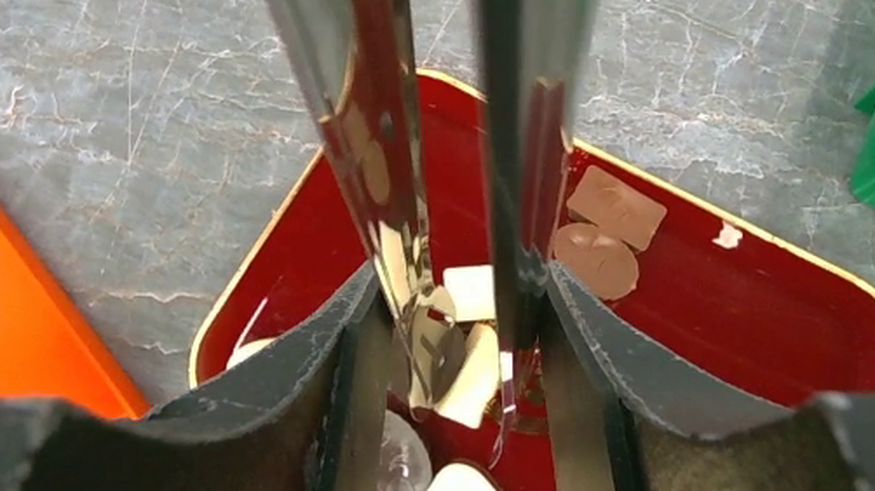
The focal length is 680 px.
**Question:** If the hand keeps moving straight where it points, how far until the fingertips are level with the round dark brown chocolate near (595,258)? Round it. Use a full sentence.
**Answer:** Moving straight along its axis, the tool tip reaches the level of the round dark brown chocolate near (595,258) after 7 centimeters.

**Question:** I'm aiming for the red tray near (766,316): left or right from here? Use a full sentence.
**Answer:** To center on the red tray near (766,316), the arm must translate right.

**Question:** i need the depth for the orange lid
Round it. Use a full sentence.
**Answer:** The orange lid is at a depth of 29 centimeters.

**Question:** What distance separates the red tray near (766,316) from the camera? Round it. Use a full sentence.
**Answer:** By my estimate, the red tray near (766,316) is 27 centimeters from the camera.

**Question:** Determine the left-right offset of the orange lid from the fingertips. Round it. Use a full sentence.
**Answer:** For the fingers to line up with the orange lid, the hand should shift 20 centimeters left.

